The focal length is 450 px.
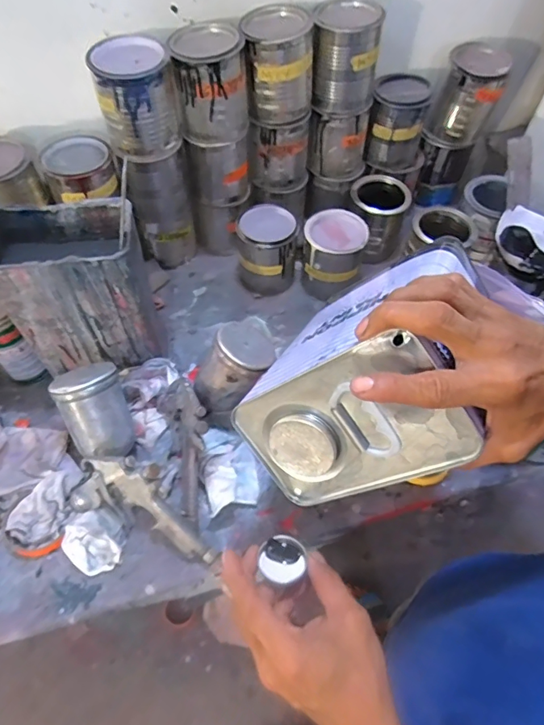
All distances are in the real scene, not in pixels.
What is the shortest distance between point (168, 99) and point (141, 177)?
115 mm

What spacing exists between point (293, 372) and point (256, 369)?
21.9cm

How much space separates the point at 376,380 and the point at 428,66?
778 mm

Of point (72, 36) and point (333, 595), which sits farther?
point (72, 36)

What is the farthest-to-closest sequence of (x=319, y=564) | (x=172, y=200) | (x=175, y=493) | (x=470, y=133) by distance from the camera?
(x=470, y=133)
(x=172, y=200)
(x=175, y=493)
(x=319, y=564)

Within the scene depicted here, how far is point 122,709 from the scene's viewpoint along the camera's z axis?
3.550 ft

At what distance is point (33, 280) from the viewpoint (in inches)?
19.41

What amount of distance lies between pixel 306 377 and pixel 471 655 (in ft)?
0.87

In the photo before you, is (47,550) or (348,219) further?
(348,219)

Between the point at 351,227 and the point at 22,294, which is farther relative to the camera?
the point at 351,227

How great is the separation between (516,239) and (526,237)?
0.56 inches

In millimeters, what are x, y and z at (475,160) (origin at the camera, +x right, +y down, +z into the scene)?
(434, -431, 984)

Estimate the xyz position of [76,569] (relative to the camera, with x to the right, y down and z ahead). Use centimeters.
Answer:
(-23.2, 24.6, 52.6)

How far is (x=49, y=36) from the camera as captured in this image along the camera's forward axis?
580 millimetres

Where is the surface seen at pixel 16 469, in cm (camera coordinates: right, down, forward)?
(-33.7, 14.2, 58.7)

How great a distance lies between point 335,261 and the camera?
28.49 inches

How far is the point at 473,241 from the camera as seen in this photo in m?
0.72

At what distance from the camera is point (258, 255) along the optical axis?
28.30 inches

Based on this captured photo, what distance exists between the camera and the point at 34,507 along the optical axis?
545 mm

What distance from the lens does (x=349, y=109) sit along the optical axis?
0.71 meters

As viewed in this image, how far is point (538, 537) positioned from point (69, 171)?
1488mm

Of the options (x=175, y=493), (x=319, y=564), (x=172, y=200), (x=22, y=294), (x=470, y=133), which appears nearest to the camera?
(x=319, y=564)

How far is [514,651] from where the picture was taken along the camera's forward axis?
0.33 meters
